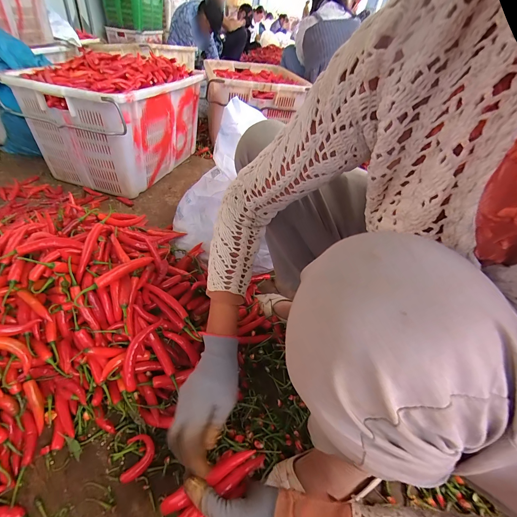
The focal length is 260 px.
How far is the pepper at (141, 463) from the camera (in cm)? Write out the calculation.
Edge pixels: (140, 434), (129, 482)
Actual size ~ 8.2 cm
Apparent size = sqrt((140 - 129)**2 + (482 - 434)**2) = 49 px
Depth = focal length * actual size / apparent size = 260 * 8.2 / 49 = 43.5 cm
